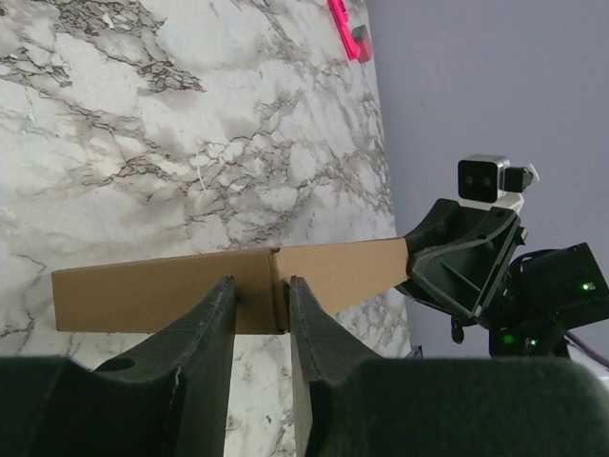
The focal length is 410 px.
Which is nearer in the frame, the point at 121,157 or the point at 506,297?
the point at 121,157

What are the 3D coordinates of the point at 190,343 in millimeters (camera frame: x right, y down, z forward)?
(-24, 24, 84)

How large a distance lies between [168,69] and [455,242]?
258mm

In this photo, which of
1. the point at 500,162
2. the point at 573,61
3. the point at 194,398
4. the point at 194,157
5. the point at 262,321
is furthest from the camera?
the point at 573,61

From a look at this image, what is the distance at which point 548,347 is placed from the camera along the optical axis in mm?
416

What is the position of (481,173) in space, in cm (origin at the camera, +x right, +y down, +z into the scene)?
(17.0, -5.3, 40.9)

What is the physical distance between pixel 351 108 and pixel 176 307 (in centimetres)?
56.4

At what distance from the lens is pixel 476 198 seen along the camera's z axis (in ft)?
1.376

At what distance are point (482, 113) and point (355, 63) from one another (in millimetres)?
262

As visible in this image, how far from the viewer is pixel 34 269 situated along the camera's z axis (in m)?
0.193

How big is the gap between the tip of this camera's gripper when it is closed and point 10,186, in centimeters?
13.6

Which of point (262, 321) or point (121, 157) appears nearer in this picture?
point (262, 321)

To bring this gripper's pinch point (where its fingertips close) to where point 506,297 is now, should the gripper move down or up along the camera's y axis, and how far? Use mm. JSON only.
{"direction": "down", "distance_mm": 47}

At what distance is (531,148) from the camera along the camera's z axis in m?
0.750

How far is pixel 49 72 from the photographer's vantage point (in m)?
0.212

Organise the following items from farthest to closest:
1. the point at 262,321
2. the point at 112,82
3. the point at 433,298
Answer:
the point at 433,298, the point at 112,82, the point at 262,321

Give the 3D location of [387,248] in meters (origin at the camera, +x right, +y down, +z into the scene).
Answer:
(0.053, 0.013, 0.269)

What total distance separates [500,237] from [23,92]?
35.8 centimetres

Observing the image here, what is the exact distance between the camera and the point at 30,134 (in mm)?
199

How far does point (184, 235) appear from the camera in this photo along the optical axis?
0.291m

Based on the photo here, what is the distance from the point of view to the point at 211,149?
1.080 feet

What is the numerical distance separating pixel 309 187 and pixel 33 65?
0.323m

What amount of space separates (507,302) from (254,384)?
0.845 ft

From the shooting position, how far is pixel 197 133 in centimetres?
31.7

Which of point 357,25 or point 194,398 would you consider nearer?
point 194,398

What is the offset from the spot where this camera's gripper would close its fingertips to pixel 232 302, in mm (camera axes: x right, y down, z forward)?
(-6, 2, -24)

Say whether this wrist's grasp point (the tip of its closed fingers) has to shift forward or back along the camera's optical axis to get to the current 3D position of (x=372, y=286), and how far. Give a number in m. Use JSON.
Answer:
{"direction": "forward", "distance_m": 0.086}
